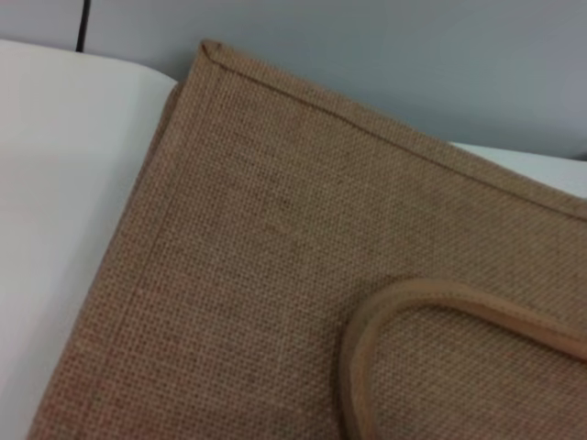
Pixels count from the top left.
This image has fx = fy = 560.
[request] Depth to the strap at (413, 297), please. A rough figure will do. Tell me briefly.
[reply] The strap at (413, 297) is at a depth of 0.24 m.
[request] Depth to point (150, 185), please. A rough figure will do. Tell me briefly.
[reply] Point (150, 185) is at a depth of 0.23 m.
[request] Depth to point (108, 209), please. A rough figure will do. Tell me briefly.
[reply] Point (108, 209) is at a depth of 0.23 m.
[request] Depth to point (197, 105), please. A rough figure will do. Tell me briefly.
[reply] Point (197, 105) is at a depth of 0.26 m.
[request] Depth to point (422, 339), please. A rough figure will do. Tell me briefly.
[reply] Point (422, 339) is at a depth of 0.24 m.
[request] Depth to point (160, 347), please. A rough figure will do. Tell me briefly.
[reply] Point (160, 347) is at a depth of 0.19 m.
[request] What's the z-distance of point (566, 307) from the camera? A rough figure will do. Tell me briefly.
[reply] The estimated depth of point (566, 307) from the camera is 0.29 m.
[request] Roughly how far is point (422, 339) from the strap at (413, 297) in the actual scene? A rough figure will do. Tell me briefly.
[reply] The real-world distance between point (422, 339) and the strap at (413, 297) is approximately 0.02 m.
